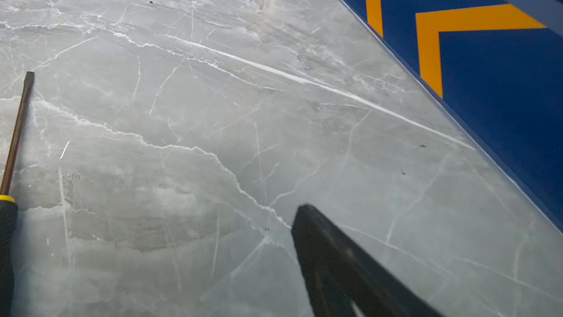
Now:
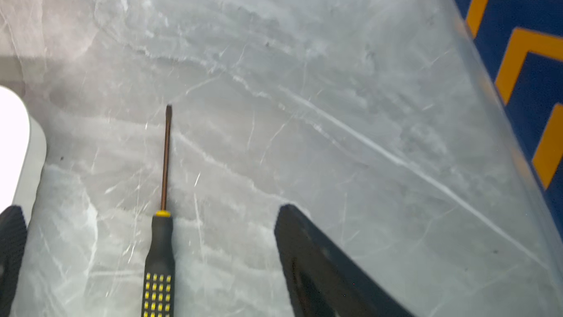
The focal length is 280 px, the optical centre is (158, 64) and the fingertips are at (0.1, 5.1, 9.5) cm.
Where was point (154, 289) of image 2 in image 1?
out of view
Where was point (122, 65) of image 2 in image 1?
out of view
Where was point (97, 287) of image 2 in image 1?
out of view
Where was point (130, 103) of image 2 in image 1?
out of view
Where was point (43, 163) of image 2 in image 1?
out of view
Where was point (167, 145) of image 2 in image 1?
[21, 116]
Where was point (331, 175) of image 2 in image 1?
[234, 108]
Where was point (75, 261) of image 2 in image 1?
out of view
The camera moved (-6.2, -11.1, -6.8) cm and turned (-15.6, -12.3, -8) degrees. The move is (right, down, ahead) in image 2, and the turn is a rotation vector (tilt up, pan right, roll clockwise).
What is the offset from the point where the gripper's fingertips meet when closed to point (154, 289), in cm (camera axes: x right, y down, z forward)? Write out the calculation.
In image 1: out of view, so can't triangulate
Depth by eye ≈ 22.1 cm
Right of the camera ≈ -0.4 cm
Down from the camera ≈ 16.6 cm
Offset = (right, down, depth) - fingertips = (-0.4, 16.6, 22.1) - (0.1, 5.1, 9.5) = (-0.5, 11.5, 12.6) cm
Between the fingers? no
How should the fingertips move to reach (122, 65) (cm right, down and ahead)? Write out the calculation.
In image 1: out of view, so can't triangulate
Depth by eye ≈ 33.6 cm
Right of the camera = (x - centre x) × depth / focal length = (122 - 158) × 33.6 / 280 = -4.3 cm
Down from the camera = (y - centre y) × depth / focal length = (65 - 64) × 33.6 / 280 = 0.1 cm
Offset = (right, down, depth) - fingertips = (-4.3, 0.1, 33.6) - (0.1, 5.1, 9.5) = (-4.4, -5.0, 24.1) cm
Between the fingers? no
